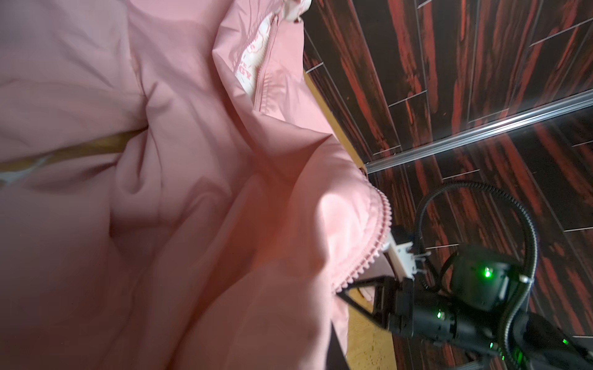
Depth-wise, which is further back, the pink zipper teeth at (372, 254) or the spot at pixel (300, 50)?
the spot at pixel (300, 50)

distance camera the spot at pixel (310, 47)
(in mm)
about 512 mm

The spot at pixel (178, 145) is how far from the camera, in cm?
about 14.4 cm

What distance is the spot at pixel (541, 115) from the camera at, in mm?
about 675 mm

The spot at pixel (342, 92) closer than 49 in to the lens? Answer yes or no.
yes

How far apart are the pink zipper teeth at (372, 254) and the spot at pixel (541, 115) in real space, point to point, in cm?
about 95.8 cm

